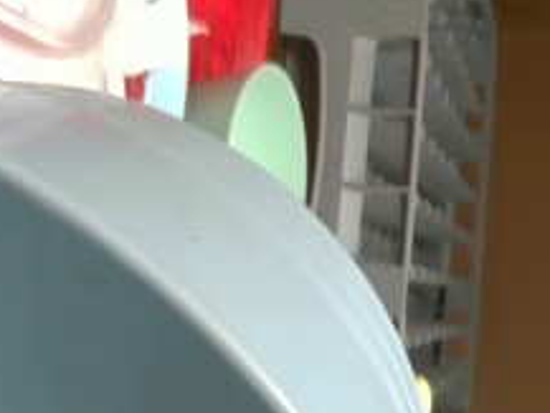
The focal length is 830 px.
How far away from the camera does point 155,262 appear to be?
0.07 m

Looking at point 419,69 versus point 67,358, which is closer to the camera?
point 67,358

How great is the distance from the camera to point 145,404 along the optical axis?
0.398ft

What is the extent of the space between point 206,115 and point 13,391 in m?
0.27

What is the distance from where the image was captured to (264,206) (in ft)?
0.30

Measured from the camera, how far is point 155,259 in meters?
0.07

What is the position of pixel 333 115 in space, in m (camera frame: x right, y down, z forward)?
(0.040, -0.060, 0.557)

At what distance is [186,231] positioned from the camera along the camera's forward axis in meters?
0.08

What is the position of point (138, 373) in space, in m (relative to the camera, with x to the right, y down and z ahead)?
(-0.019, 0.024, 0.120)

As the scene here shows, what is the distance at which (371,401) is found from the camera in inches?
3.12

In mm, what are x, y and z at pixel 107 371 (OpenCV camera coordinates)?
(-23, 24, 122)

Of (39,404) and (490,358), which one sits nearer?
(39,404)

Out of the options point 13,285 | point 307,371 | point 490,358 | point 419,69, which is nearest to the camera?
point 307,371

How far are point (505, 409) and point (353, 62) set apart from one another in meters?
0.69

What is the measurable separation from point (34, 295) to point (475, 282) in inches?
36.10

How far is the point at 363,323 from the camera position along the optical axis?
92 mm

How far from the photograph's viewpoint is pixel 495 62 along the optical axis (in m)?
1.00

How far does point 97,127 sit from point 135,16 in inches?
11.94

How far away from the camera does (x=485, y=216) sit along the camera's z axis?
3.290 ft

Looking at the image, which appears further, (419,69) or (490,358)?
(490,358)

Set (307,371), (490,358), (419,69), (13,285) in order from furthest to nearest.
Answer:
1. (490,358)
2. (419,69)
3. (13,285)
4. (307,371)

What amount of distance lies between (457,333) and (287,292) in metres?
0.92
